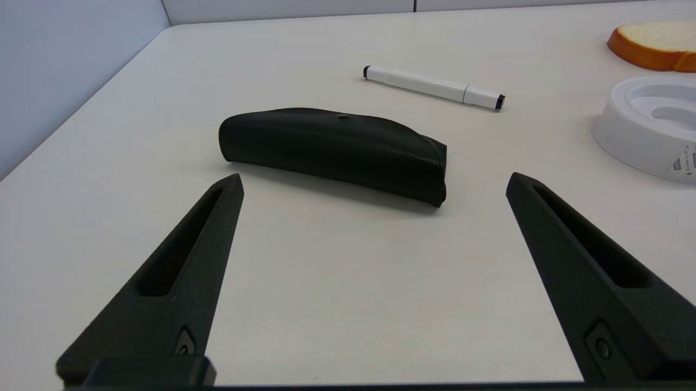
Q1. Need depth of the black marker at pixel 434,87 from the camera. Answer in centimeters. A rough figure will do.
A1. 36

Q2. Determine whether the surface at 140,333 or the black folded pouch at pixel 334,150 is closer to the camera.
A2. surface at 140,333

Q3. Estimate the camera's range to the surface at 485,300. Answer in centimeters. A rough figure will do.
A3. 19

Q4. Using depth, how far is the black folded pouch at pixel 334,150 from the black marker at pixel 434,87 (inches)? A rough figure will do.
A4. 7

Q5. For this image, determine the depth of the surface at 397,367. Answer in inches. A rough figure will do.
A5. 7

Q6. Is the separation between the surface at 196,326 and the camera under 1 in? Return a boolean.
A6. False

